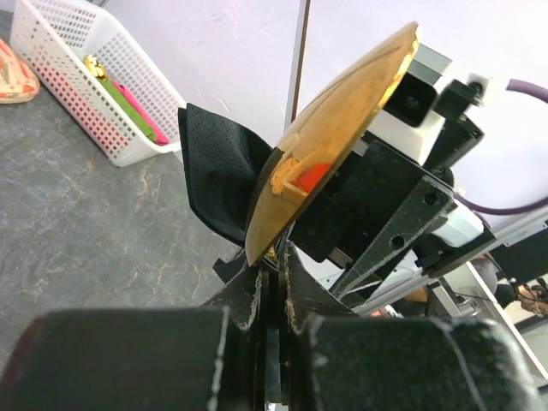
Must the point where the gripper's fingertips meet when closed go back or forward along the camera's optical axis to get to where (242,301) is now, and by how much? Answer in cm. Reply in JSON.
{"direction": "back", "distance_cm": 6.5}

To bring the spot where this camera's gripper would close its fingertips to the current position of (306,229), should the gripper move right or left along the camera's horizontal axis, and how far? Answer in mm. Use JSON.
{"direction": "right", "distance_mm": 22}

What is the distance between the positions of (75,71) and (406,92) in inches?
21.53

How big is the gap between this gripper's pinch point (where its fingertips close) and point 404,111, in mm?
126

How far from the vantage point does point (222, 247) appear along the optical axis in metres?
0.750

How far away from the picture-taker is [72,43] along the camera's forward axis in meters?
0.696

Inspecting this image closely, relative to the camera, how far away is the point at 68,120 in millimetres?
585

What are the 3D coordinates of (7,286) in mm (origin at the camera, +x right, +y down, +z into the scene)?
(-291, 86, 356)

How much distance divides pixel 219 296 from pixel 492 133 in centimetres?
84.4

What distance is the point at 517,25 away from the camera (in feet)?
2.167

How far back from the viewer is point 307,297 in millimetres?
87

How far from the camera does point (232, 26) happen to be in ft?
2.444

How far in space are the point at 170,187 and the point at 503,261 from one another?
0.907 m

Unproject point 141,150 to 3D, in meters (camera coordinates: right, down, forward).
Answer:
(-0.236, -0.097, 0.575)

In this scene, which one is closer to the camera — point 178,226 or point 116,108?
point 116,108

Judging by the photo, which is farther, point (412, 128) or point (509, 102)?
point (509, 102)

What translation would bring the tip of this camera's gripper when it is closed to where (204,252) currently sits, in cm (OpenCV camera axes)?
(-15.0, 7.4, 53.4)

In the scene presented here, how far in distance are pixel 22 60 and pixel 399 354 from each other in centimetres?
72.0

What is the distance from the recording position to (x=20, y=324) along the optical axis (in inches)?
13.60

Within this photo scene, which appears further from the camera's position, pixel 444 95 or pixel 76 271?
pixel 76 271

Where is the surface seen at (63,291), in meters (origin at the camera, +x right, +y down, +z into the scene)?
(-0.260, 0.103, 0.402)

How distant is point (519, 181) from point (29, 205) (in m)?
0.951

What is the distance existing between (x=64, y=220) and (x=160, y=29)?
0.525 m

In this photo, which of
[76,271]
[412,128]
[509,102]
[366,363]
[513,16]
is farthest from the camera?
[509,102]

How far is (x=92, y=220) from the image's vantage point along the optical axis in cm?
50.0

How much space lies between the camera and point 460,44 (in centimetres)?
69.1

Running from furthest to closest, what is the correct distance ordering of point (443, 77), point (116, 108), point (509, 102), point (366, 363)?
point (509, 102) > point (116, 108) > point (443, 77) > point (366, 363)
